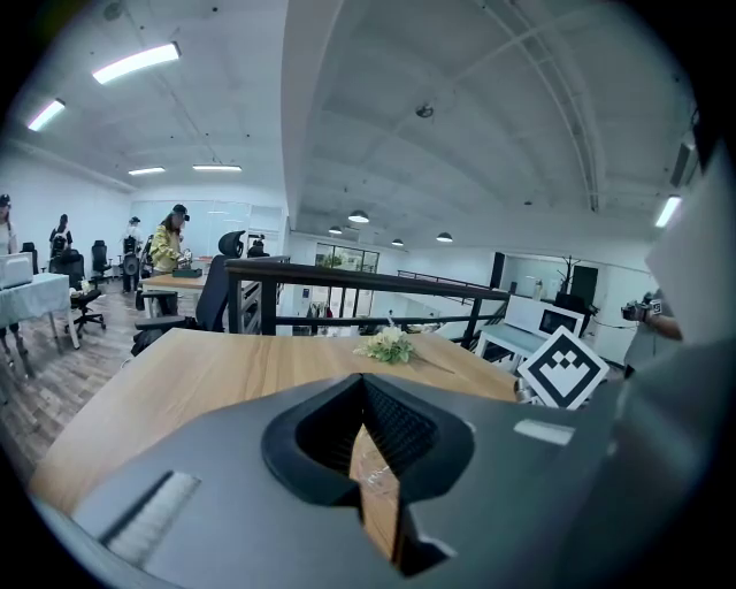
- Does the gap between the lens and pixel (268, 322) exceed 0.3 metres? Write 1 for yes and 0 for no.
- 1
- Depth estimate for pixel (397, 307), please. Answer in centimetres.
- 860.6 centimetres.
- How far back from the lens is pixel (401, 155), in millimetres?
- 3231 millimetres.
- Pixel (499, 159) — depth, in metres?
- 2.475 metres.
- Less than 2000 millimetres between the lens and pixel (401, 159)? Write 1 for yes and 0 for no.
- 0
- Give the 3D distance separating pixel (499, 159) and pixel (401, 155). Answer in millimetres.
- 2091 millimetres.
